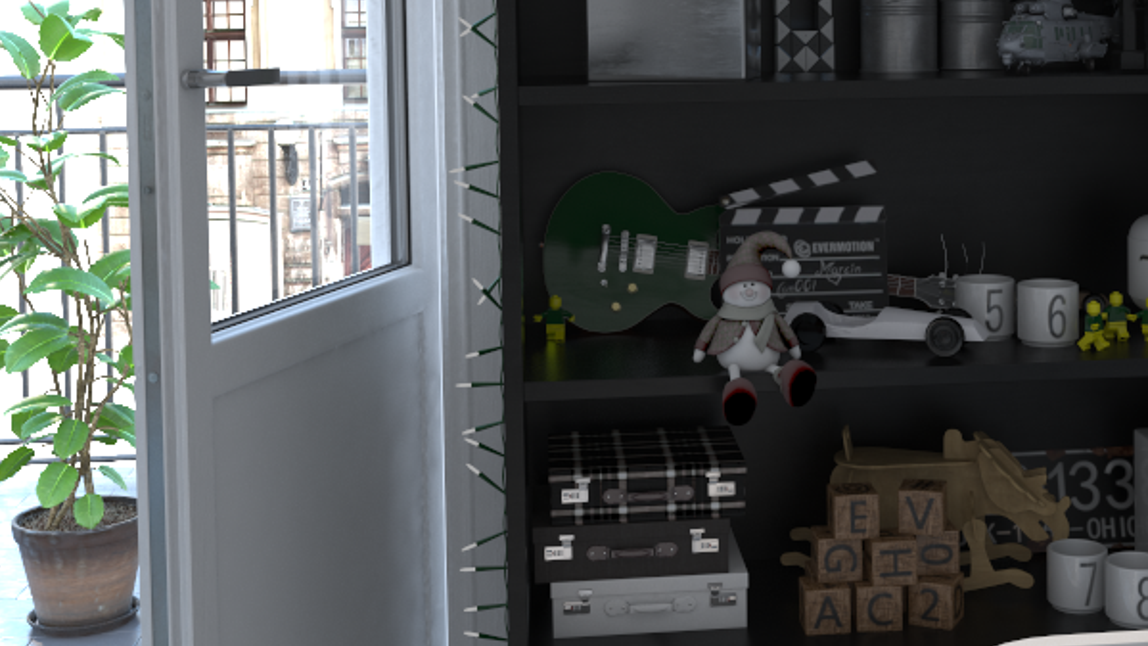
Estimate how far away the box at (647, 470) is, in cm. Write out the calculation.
Opposite edges: (547, 480), (746, 469)
Real span ≈ 22.6 cm
Span in pixels = √((746 − 547)² + (480 − 469)²) = 199 px
Focal length ≈ 1700 px
Depth = focal length × real span ÷ span in pixels = 1700 × 22.6 ÷ 199 = 193.1 cm
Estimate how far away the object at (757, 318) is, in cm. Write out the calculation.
Opposite edges: (766, 231), (792, 407)
Real span ≈ 18.2 cm
Span in pixels = √((792 − 766)² + (407 − 231)²) = 178 px
Depth = focal length × real span ÷ span in pixels = 1700 × 18.2 ÷ 178 = 173.8 cm
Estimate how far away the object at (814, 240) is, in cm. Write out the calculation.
Opposite edges: (718, 235), (885, 235)
Real span ≈ 19.9 cm
Span in pixels = 885 − 718 = 167 px
Depth = focal length × real span ÷ span in pixels = 1700 × 19.9 ÷ 167 = 202.6 cm
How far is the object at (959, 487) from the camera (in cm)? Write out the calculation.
Opposite edges: (843, 441), (1032, 578)
Real span ≈ 27.8 cm
Span in pixels = √((1032 − 843)² + (578 − 441)²) = 233 px
Depth = focal length × real span ÷ span in pixels = 1700 × 27.8 ÷ 233 = 202.8 cm
